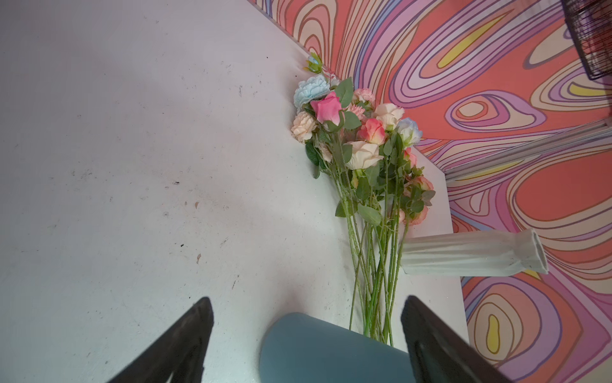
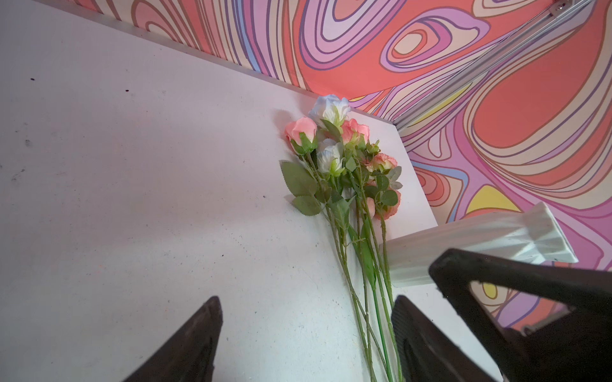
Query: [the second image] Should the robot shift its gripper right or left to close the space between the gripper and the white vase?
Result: right
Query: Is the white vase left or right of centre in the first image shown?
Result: right
